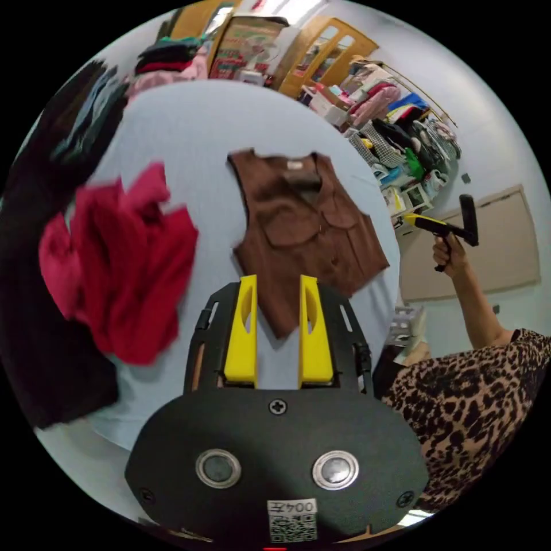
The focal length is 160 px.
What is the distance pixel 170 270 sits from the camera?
19.5 centimetres

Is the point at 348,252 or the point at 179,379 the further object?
the point at 348,252

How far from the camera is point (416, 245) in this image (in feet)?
6.094

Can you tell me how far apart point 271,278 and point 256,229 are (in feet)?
0.329

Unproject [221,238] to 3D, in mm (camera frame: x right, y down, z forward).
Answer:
(-108, -81, 292)

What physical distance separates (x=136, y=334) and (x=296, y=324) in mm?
280

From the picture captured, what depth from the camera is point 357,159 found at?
1.841ft

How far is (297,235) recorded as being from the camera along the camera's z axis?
34.9cm

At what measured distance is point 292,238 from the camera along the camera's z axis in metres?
0.341

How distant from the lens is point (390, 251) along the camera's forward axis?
52.1 centimetres

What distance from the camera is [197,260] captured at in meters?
0.269

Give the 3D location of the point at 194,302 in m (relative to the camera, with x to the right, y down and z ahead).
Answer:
(-0.144, 0.038, 0.257)

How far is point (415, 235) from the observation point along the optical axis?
1.837m

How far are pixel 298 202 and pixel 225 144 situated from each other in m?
0.250

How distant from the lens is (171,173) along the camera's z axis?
260 mm

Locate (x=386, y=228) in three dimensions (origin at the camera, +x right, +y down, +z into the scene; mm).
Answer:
(428, -207, 536)

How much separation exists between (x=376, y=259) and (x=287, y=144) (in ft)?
1.517

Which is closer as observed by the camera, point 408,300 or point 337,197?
point 337,197

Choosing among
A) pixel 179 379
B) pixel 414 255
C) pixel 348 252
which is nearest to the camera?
pixel 179 379

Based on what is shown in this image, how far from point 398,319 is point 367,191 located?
61.88 inches

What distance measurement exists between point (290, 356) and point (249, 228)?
0.882 ft

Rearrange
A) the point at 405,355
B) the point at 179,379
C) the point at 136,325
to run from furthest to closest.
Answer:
the point at 405,355 > the point at 179,379 > the point at 136,325

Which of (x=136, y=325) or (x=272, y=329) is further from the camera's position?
(x=272, y=329)
